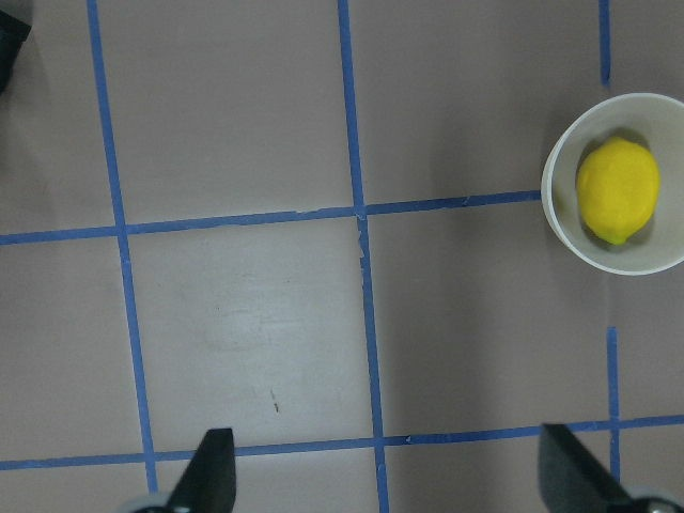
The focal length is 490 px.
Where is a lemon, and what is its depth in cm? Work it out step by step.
Position in the image: (618, 176)
Opposite edges: (589, 154), (646, 222)
Apparent size = sqrt((646 - 589)**2 + (222 - 154)**2) = 89 px
True size ~ 7.7 cm
Depth = focal length * true size / apparent size = 490 * 7.7 / 89 = 42.4 cm
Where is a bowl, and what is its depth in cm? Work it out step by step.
Position in the image: (647, 118)
Opposite edges: (612, 98), (612, 271)
Apparent size = 271 - 98 = 173 px
True size ~ 14.4 cm
Depth = focal length * true size / apparent size = 490 * 14.4 / 173 = 40.8 cm
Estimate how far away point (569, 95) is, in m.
0.470
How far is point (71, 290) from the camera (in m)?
0.499
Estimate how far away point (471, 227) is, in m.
0.485
